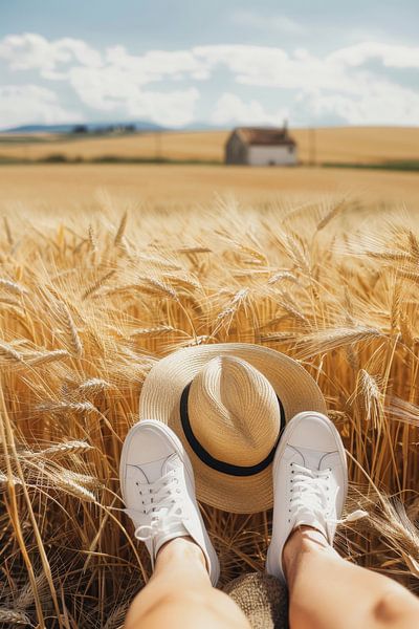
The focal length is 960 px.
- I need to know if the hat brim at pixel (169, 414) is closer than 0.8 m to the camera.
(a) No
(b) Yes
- a
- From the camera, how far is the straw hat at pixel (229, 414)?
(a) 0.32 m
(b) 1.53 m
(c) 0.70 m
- b
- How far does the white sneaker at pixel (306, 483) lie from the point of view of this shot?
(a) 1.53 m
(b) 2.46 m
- a
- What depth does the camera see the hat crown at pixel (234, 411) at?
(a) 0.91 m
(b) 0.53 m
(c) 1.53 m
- c
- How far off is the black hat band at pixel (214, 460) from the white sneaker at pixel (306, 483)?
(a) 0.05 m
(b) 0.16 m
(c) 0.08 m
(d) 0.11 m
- b
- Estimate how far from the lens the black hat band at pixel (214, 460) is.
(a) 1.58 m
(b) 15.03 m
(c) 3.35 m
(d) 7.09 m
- a
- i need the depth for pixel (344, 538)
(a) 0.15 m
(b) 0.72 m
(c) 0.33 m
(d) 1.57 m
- d
